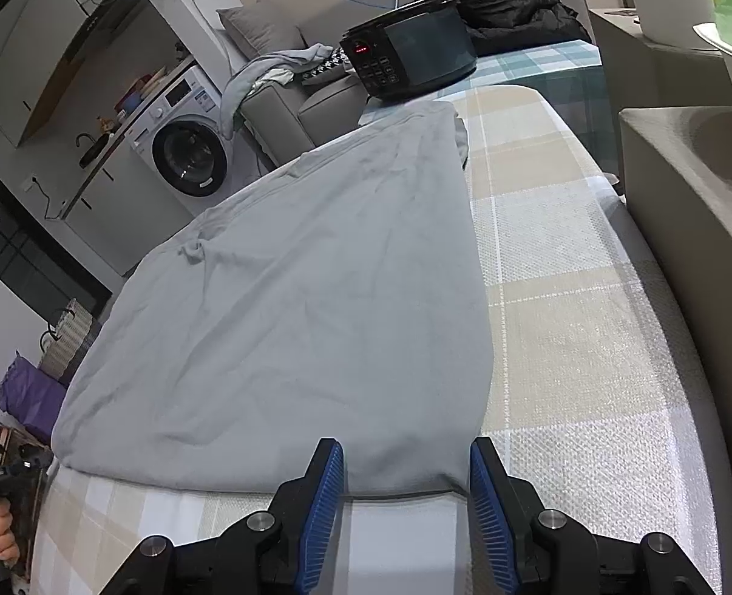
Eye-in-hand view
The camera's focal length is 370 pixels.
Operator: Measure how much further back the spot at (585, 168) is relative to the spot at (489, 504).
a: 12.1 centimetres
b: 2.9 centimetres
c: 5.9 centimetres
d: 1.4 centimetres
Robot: a: 12.1 centimetres
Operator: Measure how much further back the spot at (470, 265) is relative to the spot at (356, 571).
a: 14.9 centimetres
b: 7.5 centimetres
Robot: b: 7.5 centimetres
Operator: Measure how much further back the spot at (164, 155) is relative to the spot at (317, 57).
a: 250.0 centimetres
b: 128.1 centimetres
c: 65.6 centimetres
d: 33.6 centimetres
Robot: d: 33.6 centimetres
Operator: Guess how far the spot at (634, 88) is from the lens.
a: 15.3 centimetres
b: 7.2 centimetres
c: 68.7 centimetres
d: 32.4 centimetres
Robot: d: 32.4 centimetres
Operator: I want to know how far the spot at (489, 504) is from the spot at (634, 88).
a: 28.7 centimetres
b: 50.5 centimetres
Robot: b: 50.5 centimetres
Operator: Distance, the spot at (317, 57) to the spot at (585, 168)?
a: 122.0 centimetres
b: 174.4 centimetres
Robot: b: 174.4 centimetres
